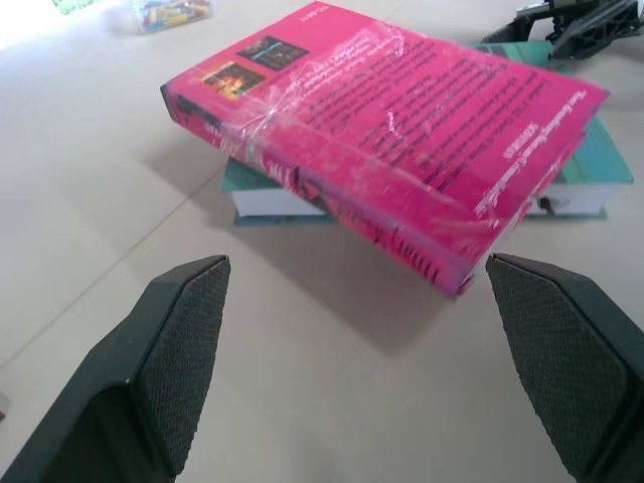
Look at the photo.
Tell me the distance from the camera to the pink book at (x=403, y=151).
About 0.202 meters from the camera.
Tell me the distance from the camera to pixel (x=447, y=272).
About 0.168 meters from the camera.
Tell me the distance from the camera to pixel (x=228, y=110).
About 0.232 meters from the camera.
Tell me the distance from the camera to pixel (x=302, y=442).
About 0.172 meters from the camera.
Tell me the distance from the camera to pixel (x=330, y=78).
About 0.245 meters from the camera.
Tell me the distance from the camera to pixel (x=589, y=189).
About 0.224 meters from the camera.
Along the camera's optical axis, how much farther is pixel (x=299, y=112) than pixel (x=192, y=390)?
Estimated 0.152 meters.
